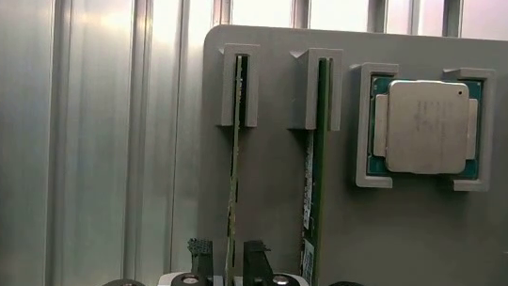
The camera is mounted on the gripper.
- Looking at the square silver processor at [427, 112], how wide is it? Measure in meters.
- 0.038 meters
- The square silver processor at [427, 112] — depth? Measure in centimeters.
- 17.0 centimeters
